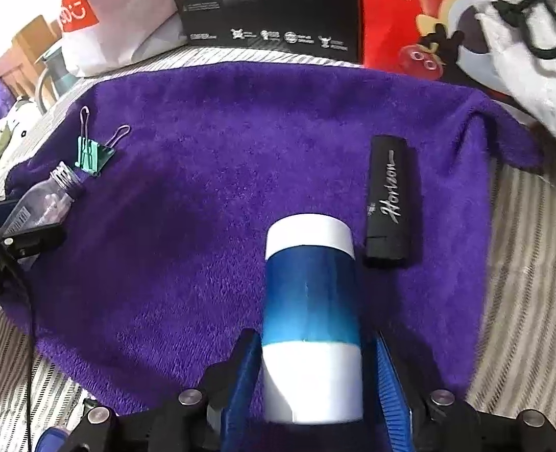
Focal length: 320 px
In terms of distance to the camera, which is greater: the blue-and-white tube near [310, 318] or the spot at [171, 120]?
the spot at [171, 120]
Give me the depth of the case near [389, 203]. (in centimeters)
around 14.2 cm
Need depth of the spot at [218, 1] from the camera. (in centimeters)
around 25.0 cm
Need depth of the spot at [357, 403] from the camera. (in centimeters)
around 8.7 cm
